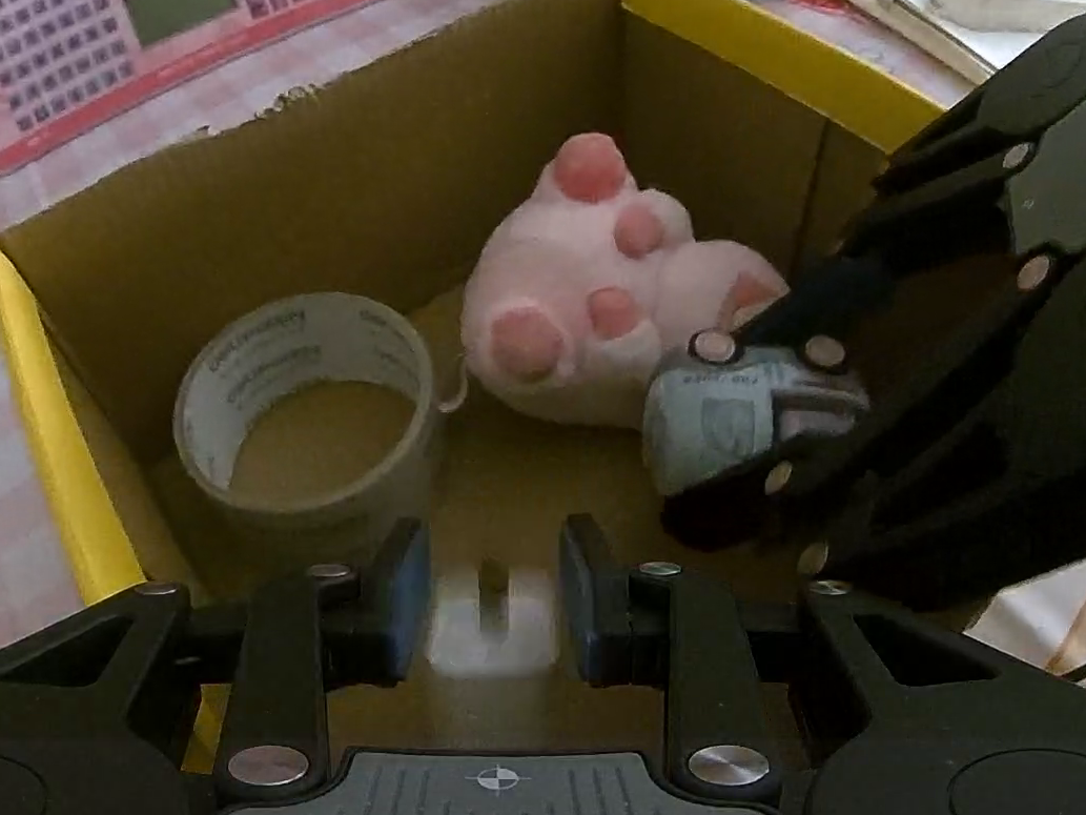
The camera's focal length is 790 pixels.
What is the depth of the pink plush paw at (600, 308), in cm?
24.6
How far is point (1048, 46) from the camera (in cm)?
14.3
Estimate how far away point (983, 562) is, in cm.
9.3
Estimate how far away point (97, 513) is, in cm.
14.0
